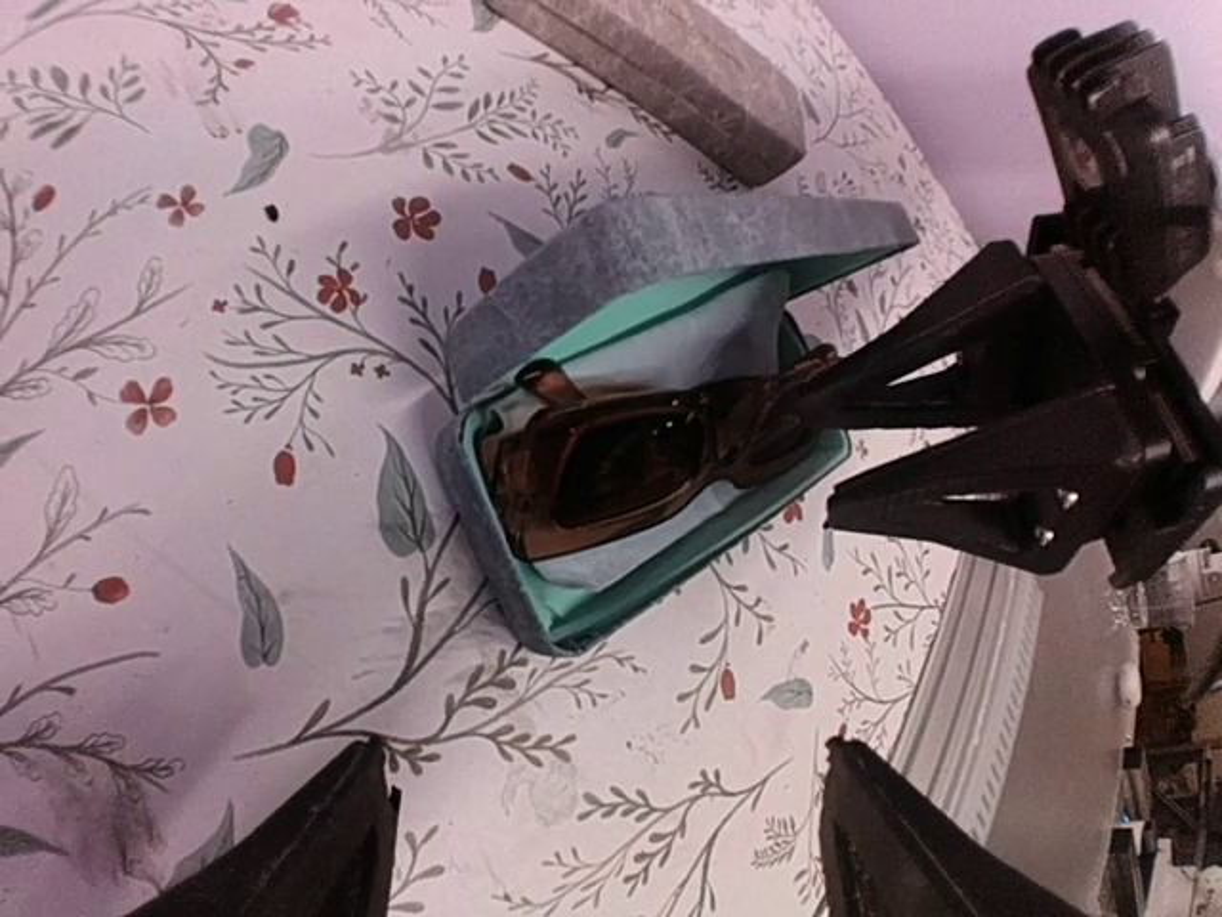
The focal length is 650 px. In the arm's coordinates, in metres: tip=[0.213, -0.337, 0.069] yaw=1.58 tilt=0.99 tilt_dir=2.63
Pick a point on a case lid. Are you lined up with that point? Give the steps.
Case lid: pixel (631, 247)
Where the gripper would land if it went straight down: (445, 743)
Offset right in the picture ≈ -0.011 m (measured parallel to the ground, though from here the point appears right of the landing spot)
Offset up in the picture ≈ 0.081 m
Picture right, in the arm's axes = (cos(yaw), sin(yaw)) = (cos(1.58), sin(1.58)) = (-0.009, 1.000)
Picture up, in the arm's axes = (-sin(yaw), cos(yaw)) = (-1.000, -0.009)
Move = offset right × picture right + offset up × picture up = -0.011 × (-0.009, 1.000) + 0.081 × (-1.000, -0.009) = (-0.081, -0.012) m
New position = tip + move = (0.213, -0.337) + (-0.081, -0.012) = (0.132, -0.349) m
Length of the move = √((-0.081)² + (-0.012)²) = 0.082 m
Lined up (within 0.02 m)? 0.082 ≥ 0.02, so no
